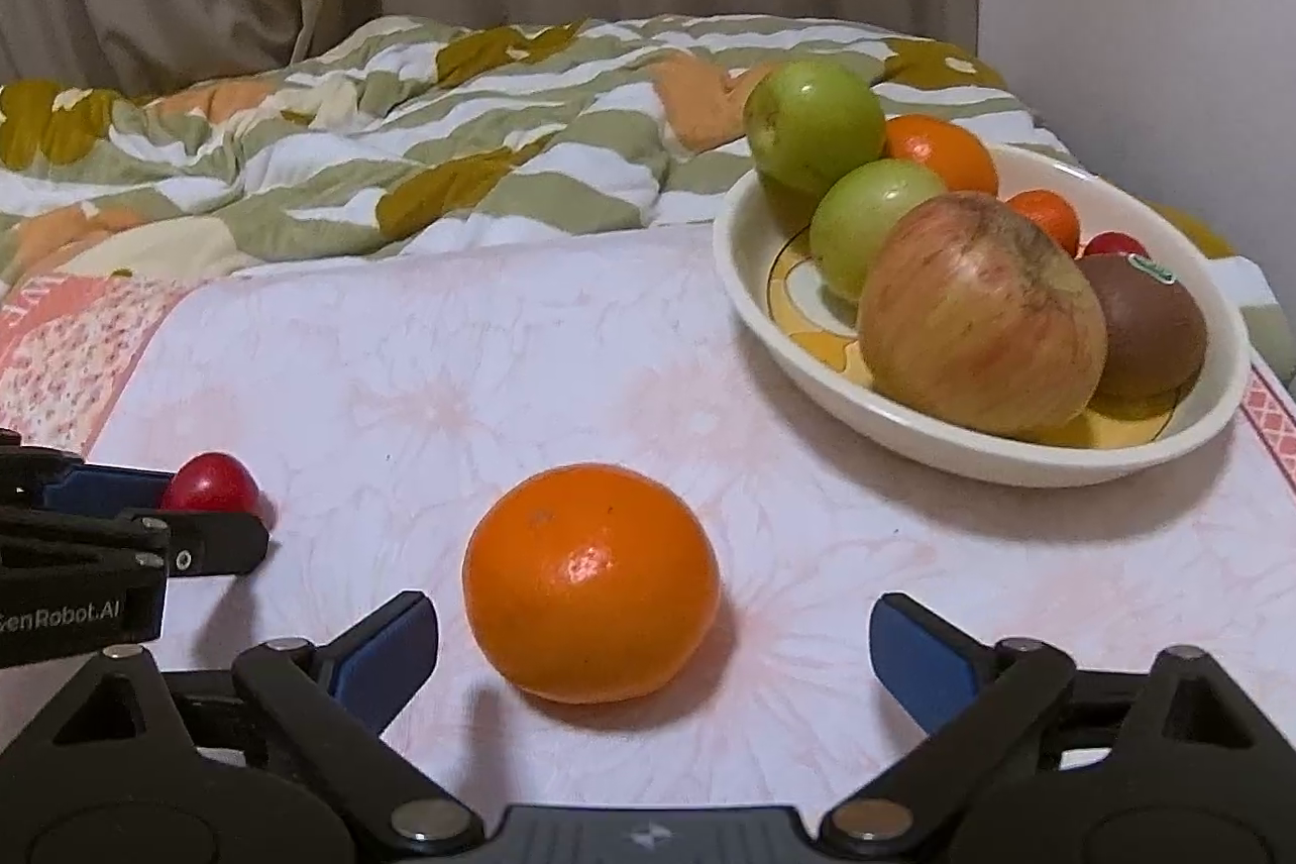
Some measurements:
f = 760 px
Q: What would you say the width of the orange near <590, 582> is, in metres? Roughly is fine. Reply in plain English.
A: The orange near <590, 582> has a width of 0.06 metres.
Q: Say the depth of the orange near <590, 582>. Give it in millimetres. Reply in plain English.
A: The range from the camera to the orange near <590, 582> is 152 millimetres.
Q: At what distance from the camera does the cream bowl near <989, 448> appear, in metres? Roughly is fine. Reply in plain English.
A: The estimated depth of the cream bowl near <989, 448> from the camera is 0.18 metres.
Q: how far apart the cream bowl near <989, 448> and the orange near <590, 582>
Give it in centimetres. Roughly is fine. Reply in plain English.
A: distance from the cream bowl near <989, 448> to the orange near <590, 582> is roughly 10 centimetres
